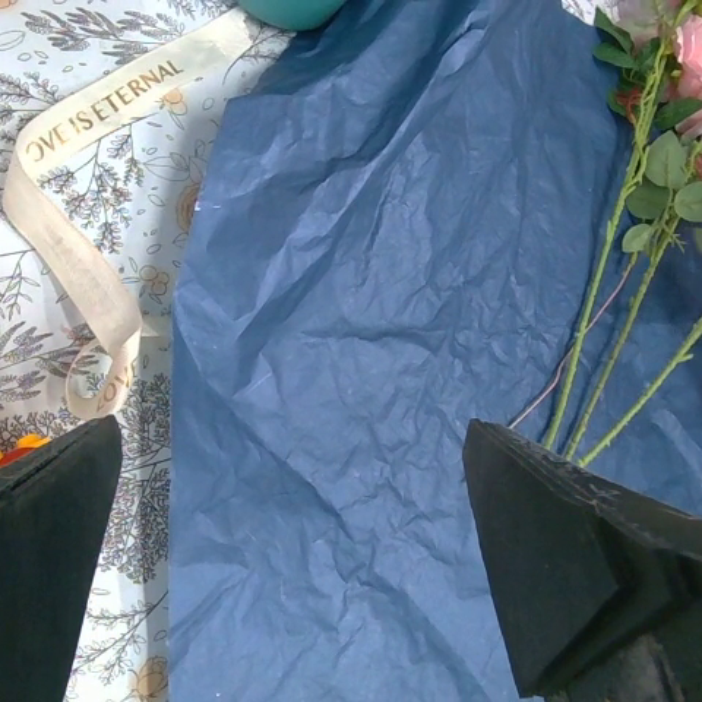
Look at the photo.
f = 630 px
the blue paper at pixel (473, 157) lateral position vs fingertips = right by 12 centimeters
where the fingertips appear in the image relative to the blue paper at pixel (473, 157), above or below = below
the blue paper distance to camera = 43 centimeters
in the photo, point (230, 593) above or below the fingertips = below
